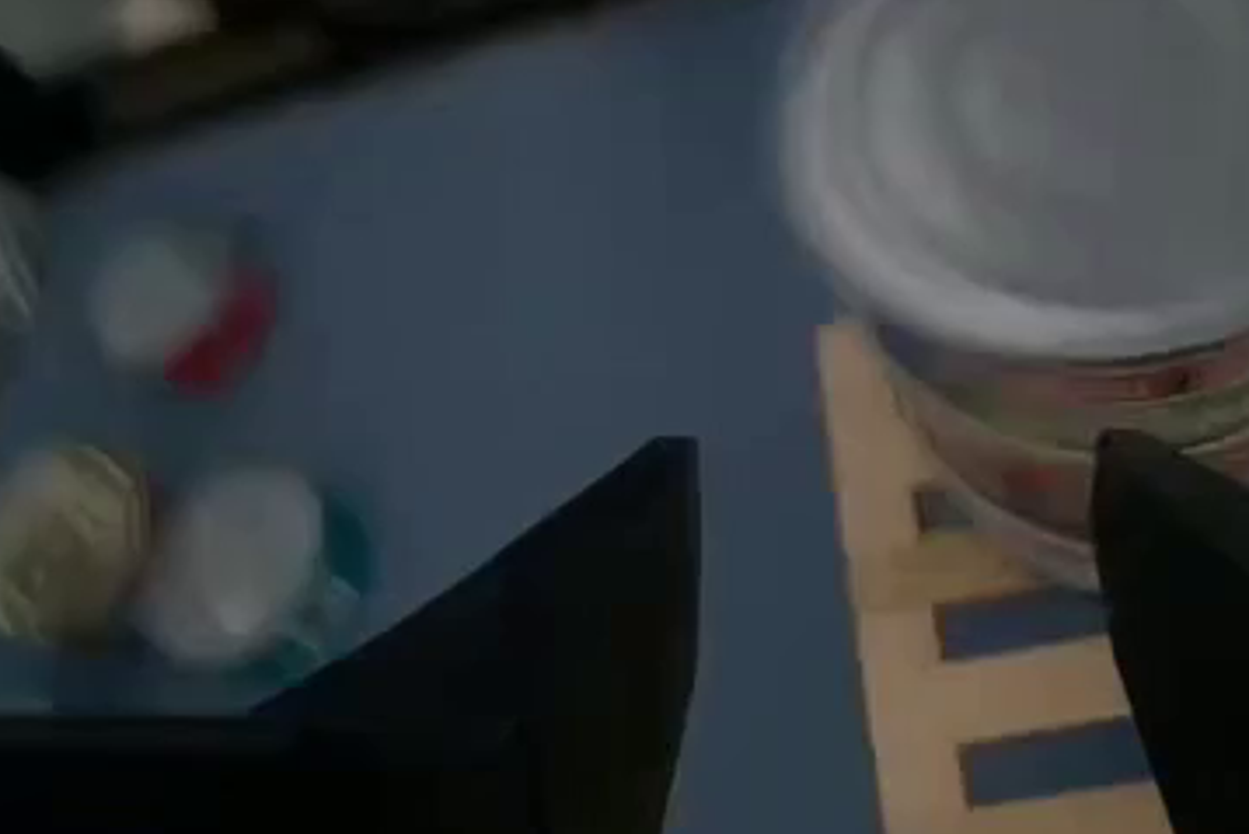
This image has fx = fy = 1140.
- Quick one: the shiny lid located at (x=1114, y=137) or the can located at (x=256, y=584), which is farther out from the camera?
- The can is the more distant one.
